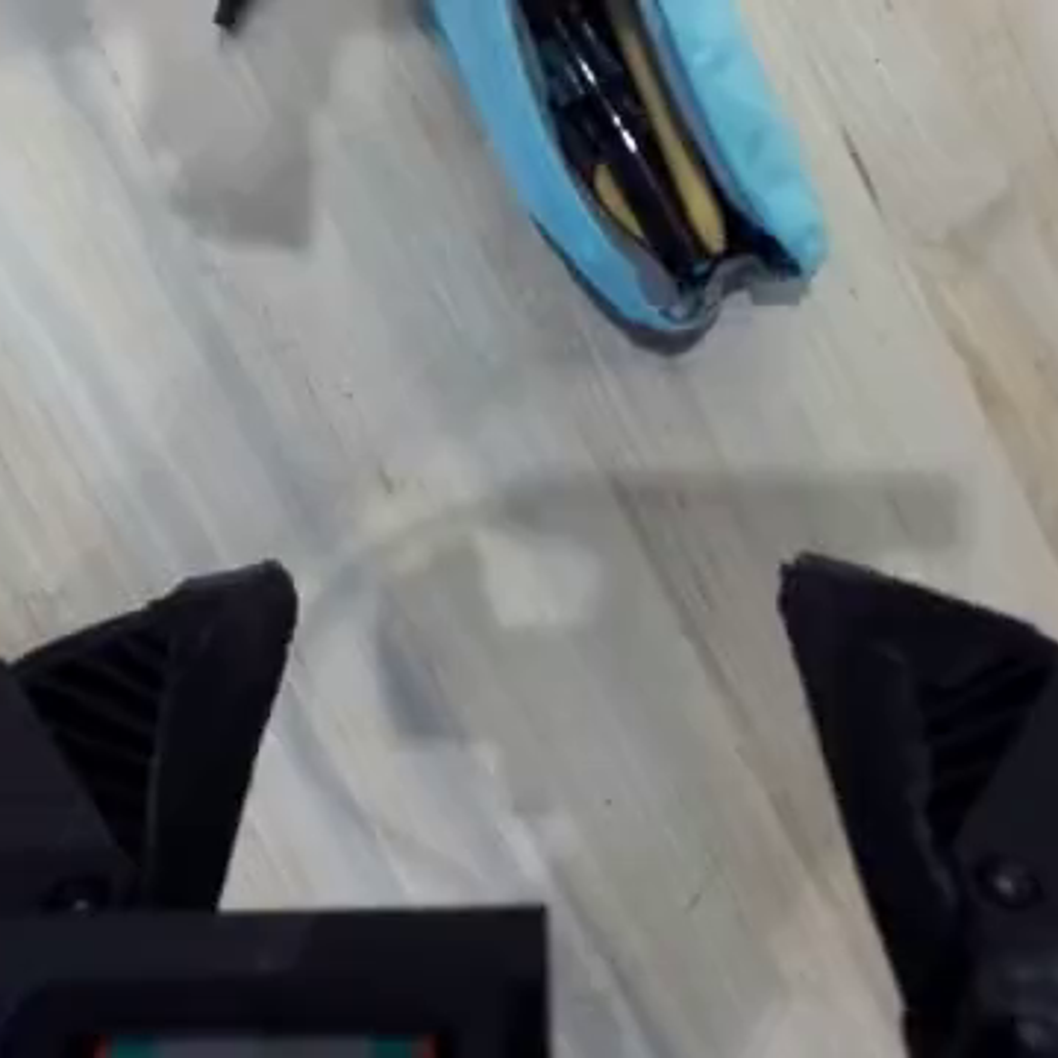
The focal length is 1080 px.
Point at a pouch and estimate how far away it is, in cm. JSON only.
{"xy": [565, 60], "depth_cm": 35.8}
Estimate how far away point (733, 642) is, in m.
0.411
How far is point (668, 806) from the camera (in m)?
0.418
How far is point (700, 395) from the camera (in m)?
0.404
